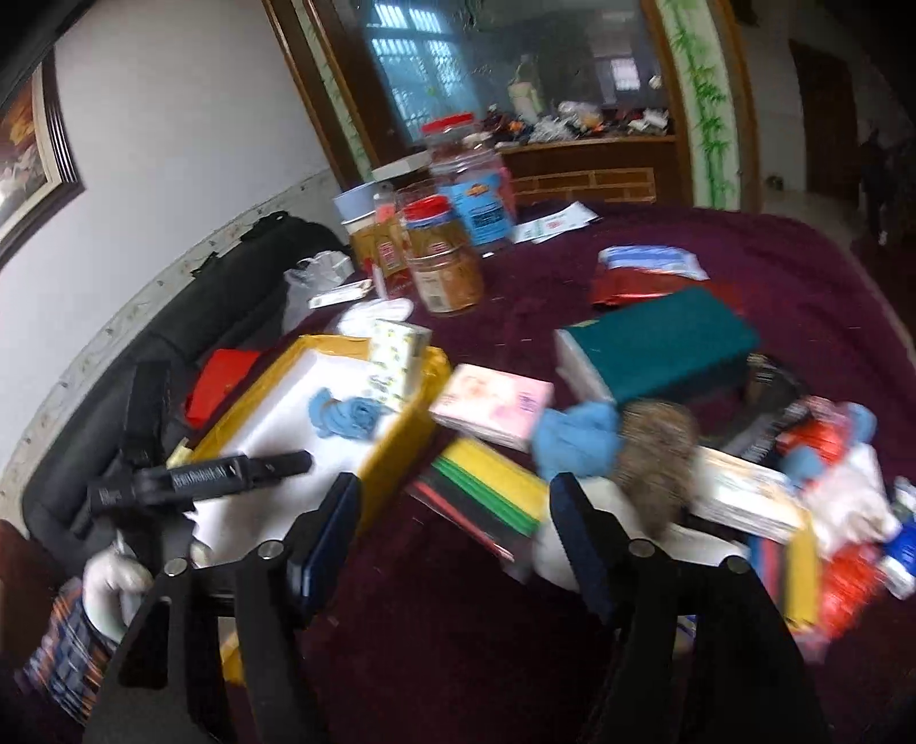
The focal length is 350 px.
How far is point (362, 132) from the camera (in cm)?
122.2
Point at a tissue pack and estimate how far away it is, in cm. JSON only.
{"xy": [398, 349], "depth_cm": 29.8}
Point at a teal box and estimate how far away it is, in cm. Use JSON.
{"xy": [659, 344], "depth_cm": 21.3}
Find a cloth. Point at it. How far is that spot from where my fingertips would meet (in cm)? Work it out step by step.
Where the fingertips would meet: pixel (459, 482), depth ~ 12.9 cm
Cloth: pixel (347, 415), depth ~ 29.8 cm
Ahead = object depth - fingertip depth = 29.8 - 12.9 = 16.9 cm
Right of the fingertips ~ -9.7 cm
Down from the fingertips ~ -1.0 cm
Straight-line distance = sqrt(ahead**2 + right**2 + down**2) = sqrt(16.9**2 + (-9.7)**2 + (-1.0)**2) = 19.5 cm
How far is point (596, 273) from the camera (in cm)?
39.8
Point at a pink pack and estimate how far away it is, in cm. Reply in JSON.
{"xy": [493, 404], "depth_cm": 25.7}
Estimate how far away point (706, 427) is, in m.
0.205
